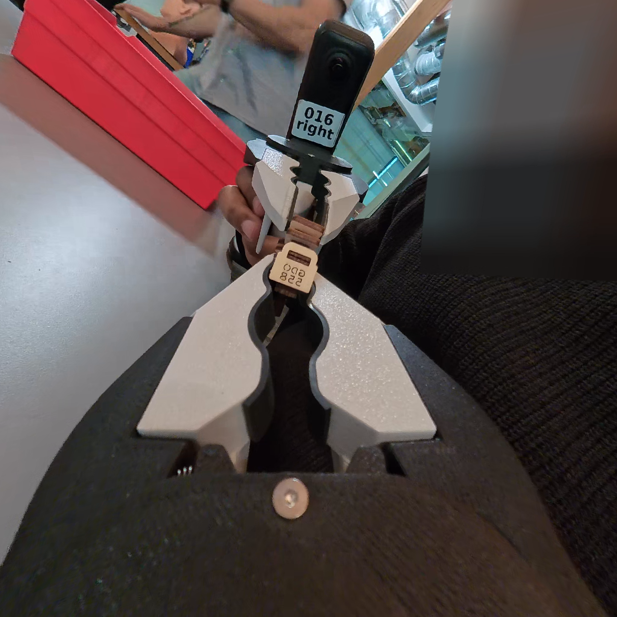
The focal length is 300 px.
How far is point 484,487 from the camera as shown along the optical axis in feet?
0.193

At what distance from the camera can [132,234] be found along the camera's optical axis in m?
0.253

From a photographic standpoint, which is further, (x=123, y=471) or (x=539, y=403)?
(x=539, y=403)

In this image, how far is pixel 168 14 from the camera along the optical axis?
1.289m

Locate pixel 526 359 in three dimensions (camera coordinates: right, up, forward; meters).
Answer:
(0.121, -0.027, 0.176)

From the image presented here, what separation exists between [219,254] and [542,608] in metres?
0.375

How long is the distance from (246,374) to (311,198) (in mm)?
180

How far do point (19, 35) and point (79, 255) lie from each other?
33.5 centimetres

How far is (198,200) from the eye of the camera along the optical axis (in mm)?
432

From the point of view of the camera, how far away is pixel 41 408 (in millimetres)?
119

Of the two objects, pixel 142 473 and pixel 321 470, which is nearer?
pixel 142 473

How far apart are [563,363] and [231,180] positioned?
0.410 meters

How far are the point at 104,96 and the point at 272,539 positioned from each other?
1.587ft

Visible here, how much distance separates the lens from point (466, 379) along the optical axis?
0.621ft

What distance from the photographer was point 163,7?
53.16 inches

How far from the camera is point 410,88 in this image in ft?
11.553

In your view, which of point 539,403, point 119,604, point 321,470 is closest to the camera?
point 119,604

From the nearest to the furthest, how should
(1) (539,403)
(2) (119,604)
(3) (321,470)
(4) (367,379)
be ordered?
1. (2) (119,604)
2. (4) (367,379)
3. (1) (539,403)
4. (3) (321,470)

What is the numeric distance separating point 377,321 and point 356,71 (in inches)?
8.31

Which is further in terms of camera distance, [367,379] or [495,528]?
[367,379]

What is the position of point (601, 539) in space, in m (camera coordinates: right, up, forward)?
(0.117, -0.092, 0.133)

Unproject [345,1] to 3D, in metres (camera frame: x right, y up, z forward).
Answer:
(0.105, 0.887, 0.830)

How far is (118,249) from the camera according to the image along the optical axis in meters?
0.224
